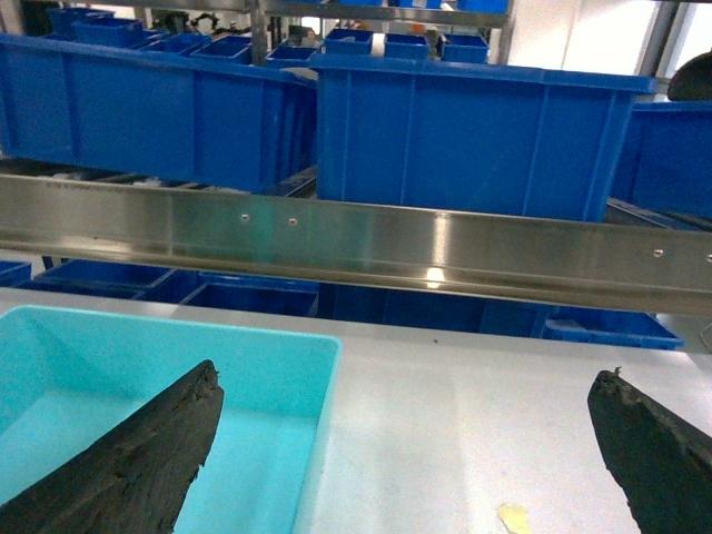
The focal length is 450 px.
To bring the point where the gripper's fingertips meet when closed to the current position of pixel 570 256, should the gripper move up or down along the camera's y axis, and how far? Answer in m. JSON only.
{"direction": "up", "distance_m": 0.045}

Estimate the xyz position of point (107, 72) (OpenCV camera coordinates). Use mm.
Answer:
(-360, -286, 623)

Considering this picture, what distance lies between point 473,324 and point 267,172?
497mm

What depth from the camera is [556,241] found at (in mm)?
495

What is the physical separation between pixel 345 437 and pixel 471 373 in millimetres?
180

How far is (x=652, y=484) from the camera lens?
3.18 inches

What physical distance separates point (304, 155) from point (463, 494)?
1.758 feet

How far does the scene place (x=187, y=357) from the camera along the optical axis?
1.398ft

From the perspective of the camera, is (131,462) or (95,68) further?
(95,68)

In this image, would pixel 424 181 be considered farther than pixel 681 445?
Yes

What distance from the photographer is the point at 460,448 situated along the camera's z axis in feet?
1.400

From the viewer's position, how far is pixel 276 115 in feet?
2.049

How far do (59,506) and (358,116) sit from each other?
1.527ft

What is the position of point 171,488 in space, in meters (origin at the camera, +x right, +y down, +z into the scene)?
(-0.034, 0.038, 0.080)

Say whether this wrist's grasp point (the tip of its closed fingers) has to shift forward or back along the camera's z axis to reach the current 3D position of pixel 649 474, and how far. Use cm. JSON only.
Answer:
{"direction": "back", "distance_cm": 2.0}

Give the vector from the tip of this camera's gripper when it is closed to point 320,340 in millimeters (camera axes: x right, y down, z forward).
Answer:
(-48, 36, 304)

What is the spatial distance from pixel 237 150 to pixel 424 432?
0.464 metres

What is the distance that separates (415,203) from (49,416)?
43.1cm

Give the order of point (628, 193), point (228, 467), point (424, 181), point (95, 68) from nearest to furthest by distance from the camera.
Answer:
point (228, 467) < point (424, 181) < point (95, 68) < point (628, 193)

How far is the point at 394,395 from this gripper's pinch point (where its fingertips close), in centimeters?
40.0

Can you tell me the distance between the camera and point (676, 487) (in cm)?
7.5

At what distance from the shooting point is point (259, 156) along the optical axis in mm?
646

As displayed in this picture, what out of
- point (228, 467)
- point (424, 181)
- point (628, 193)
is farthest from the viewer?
point (628, 193)

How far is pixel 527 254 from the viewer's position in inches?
19.91

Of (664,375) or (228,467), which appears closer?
(228,467)

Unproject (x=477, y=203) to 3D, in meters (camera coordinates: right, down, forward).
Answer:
(0.130, -0.083, 0.509)

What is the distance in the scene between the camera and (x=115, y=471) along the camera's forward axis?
6.6 centimetres
